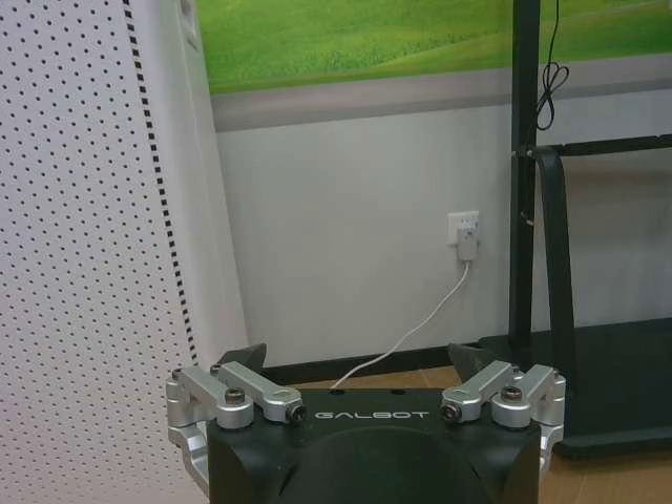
- Judging by depth only, is the point at (61, 249) nearer to the viewer than the point at (359, 250)?
- Yep
- need distance the point at (339, 201) to the point at (208, 279)
- The distance is about 49.8 cm.
- Which one is more distant from the lens: the point at (208, 279) or the point at (339, 201)?
- Probably the point at (339, 201).
- Does the point at (80, 272) fall at a range of less than 20 cm from the camera?
- Nope
- the depth at the point at (511, 191)?
- Somewhere near 97.2 cm.
